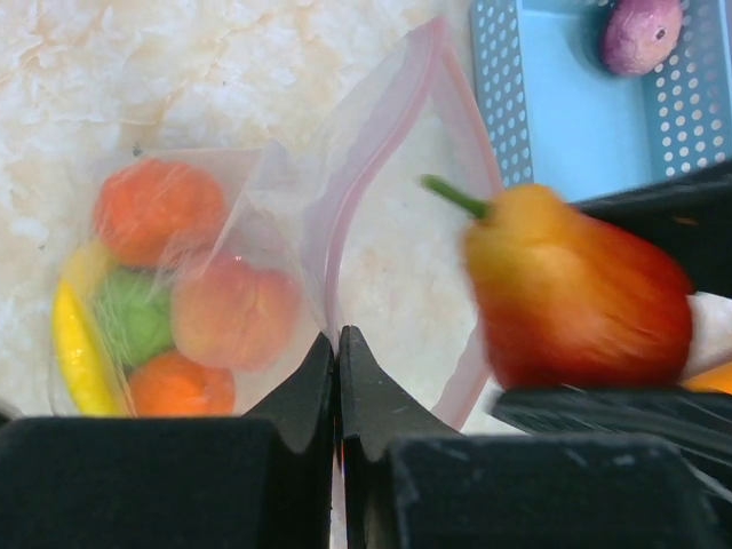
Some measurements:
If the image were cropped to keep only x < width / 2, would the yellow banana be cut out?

No

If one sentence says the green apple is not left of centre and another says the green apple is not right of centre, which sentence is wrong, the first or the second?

The first

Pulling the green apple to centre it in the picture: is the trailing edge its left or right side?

Left

